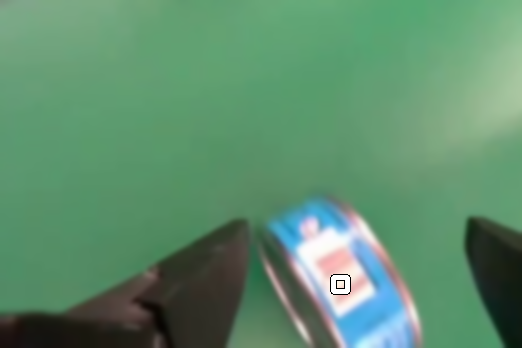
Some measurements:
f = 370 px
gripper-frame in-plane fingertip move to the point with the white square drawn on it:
Left by 0.2 centimeters, down by 2.9 centimeters.
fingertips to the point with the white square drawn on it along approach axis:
1.6 centimeters.
